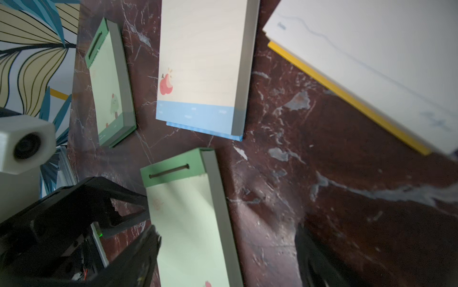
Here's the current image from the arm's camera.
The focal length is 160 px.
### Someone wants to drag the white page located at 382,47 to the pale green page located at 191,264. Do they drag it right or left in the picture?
Left

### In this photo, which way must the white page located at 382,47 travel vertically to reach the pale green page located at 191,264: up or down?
Down

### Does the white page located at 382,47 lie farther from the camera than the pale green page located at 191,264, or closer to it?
Closer

